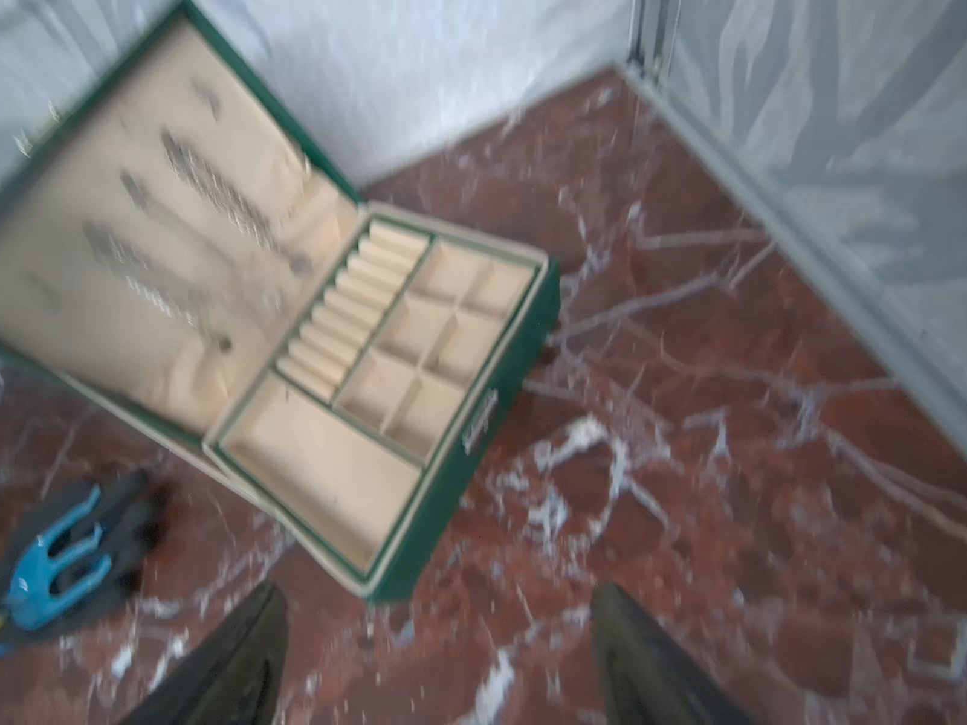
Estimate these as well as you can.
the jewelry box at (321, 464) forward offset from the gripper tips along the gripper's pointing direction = 6 in
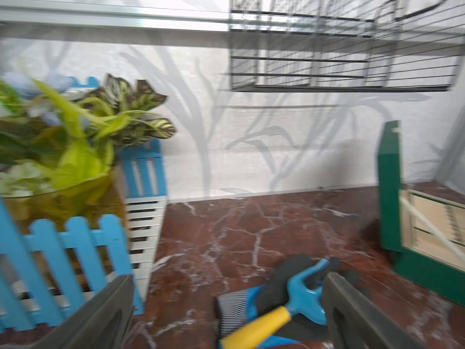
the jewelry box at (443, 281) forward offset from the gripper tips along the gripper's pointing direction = 6 in
